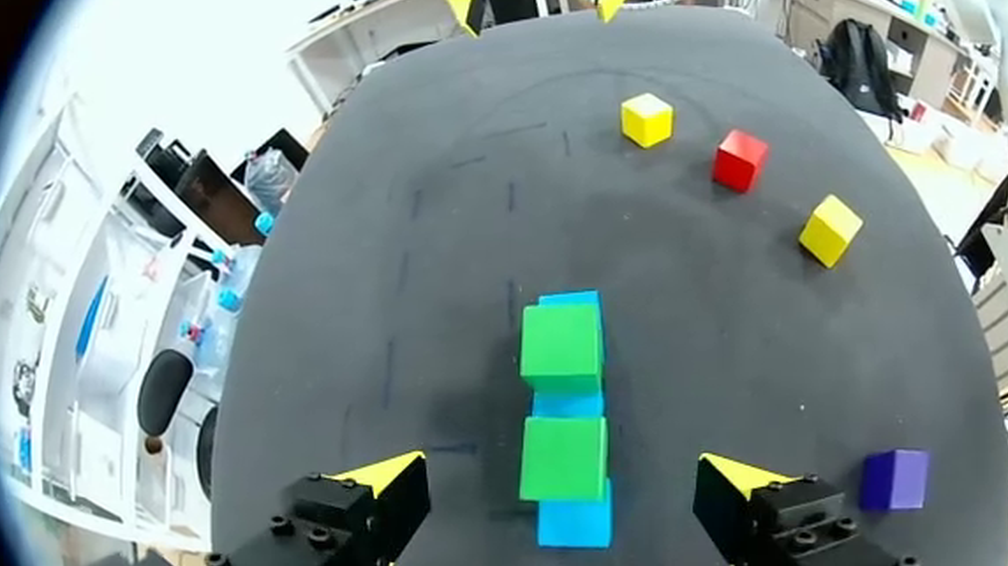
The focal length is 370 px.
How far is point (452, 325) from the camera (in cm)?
22.5
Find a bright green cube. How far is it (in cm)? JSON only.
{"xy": [564, 448], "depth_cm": 12.6}
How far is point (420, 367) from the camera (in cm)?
21.6
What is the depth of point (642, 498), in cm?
16.5
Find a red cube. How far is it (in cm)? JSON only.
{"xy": [741, 156], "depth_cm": 21.4}
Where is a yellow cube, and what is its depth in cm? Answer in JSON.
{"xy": [834, 226], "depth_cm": 17.8}
